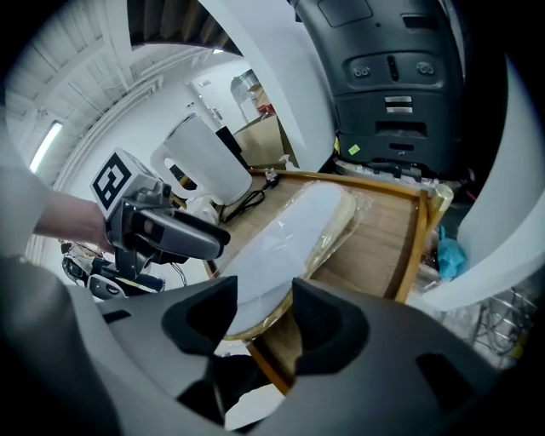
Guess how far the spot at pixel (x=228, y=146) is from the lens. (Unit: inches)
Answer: Around 22.3 inches.
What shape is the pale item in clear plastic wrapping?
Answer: It is long and flat with rounded ends.
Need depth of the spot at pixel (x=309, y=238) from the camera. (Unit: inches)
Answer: Its depth is about 6.1 inches.
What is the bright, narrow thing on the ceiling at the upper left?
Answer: A ceiling light.
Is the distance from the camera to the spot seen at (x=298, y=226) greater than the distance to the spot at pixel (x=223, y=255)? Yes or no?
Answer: No
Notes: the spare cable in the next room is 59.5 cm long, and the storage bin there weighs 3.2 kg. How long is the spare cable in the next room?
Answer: The spare cable is 59.5 cm long.
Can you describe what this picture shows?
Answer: A fisheye view from a gripper shows a wooden surface with a plastic-wrapped pale item and a white kettle-like appliance on it, with another hand-held gripper at the left and a large dark case behind.
